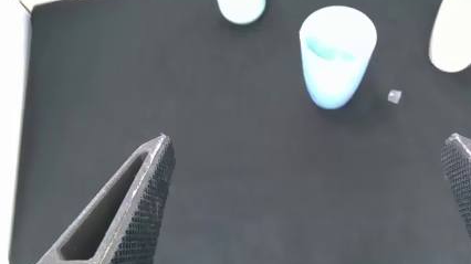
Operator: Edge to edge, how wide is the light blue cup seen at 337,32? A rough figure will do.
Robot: Looks like 7 centimetres.
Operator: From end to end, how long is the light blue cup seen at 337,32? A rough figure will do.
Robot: It comes to about 11 centimetres.
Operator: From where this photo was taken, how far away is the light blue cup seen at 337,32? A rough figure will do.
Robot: Maybe 40 centimetres.
